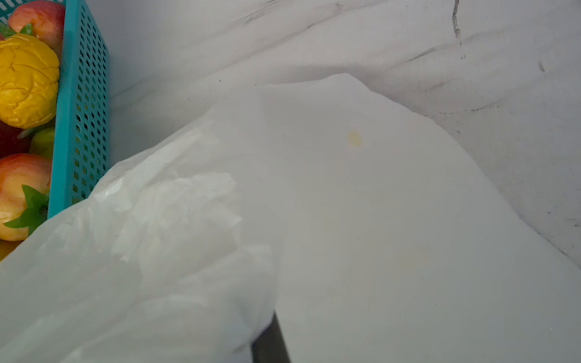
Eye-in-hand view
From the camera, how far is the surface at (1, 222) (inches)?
The surface at (1, 222) is at a depth of 7.6 inches.
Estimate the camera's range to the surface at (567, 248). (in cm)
From the viewpoint of this photo, the surface at (567, 248) is 25.7 centimetres away.
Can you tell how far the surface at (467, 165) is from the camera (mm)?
In this image, the depth of the surface at (467, 165) is roughly 273 millimetres.
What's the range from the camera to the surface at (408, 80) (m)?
Looking through the camera, the surface at (408, 80) is about 0.306 metres away.
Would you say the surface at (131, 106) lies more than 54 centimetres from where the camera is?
no
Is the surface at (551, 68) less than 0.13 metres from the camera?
no
